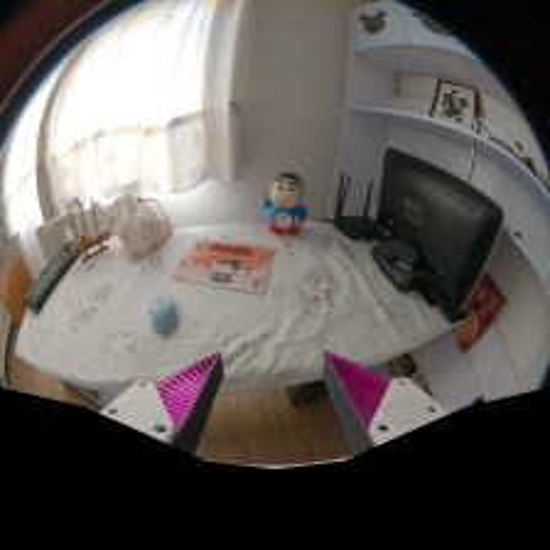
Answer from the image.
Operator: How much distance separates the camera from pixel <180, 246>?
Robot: Approximately 0.648 meters.
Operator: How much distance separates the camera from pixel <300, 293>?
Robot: Approximately 0.538 meters.
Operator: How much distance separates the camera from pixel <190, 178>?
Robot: Approximately 0.723 meters.
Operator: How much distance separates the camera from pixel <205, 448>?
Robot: Approximately 0.762 meters.
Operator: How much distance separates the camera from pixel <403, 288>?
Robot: Approximately 0.564 meters.
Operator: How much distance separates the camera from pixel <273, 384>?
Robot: Approximately 0.378 meters.
